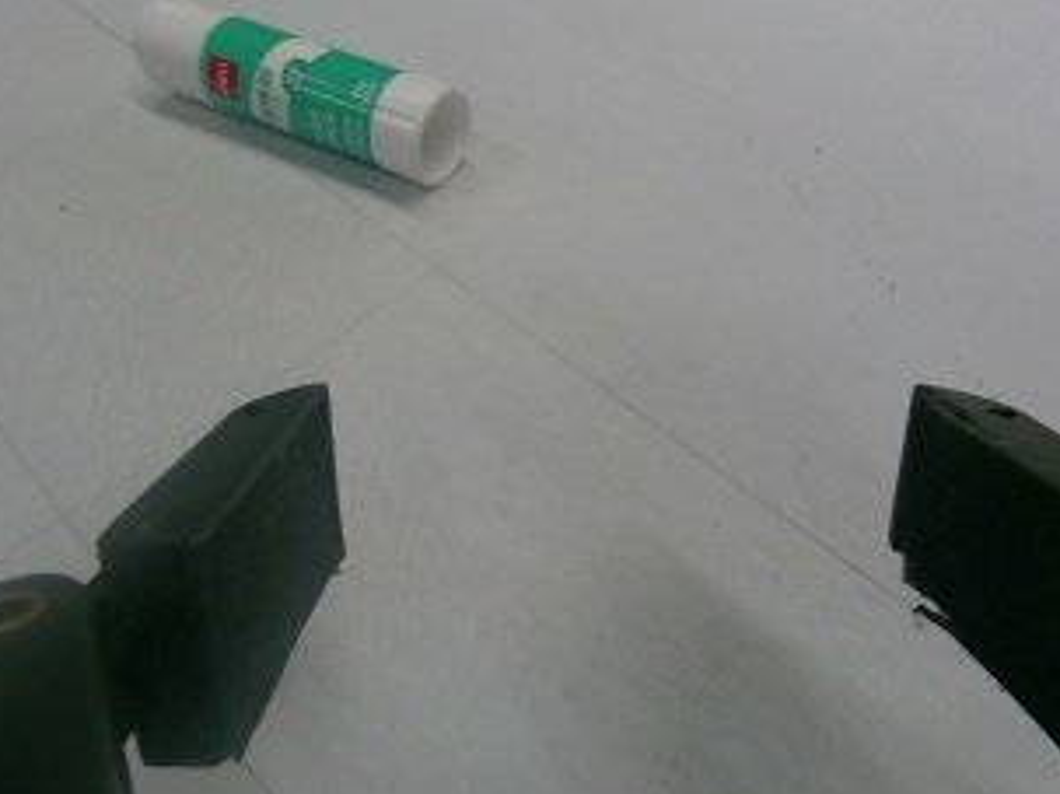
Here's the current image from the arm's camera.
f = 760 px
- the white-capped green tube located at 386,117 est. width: 23 mm
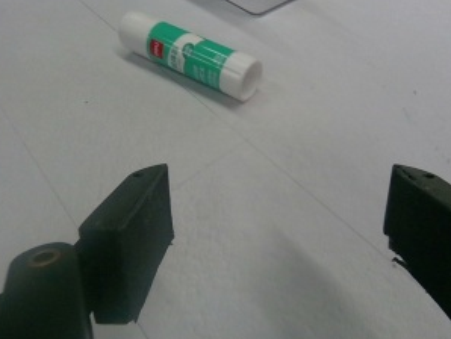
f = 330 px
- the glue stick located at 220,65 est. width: 23 mm
